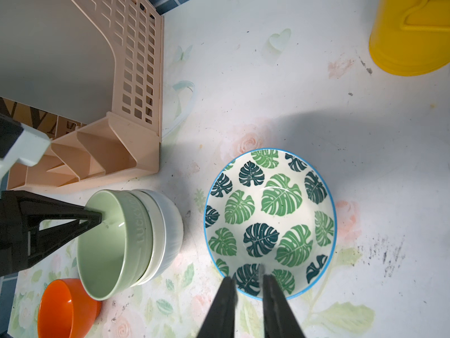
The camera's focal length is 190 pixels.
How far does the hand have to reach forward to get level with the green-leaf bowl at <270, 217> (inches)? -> 4.5in
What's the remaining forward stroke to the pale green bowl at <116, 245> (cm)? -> 13.3cm
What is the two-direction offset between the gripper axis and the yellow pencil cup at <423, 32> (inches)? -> right 6.2in / up 4.7in
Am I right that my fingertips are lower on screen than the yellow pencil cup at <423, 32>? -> yes
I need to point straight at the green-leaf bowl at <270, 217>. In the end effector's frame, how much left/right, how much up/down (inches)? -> right 1.2in / down 2.1in
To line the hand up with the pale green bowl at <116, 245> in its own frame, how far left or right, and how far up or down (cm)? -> left 18.1cm / down 11.5cm
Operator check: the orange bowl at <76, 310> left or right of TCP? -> left
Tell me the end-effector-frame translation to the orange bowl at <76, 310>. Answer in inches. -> left 10.7in / down 9.0in / forward 4.6in
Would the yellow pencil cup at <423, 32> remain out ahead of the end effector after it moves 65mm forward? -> yes
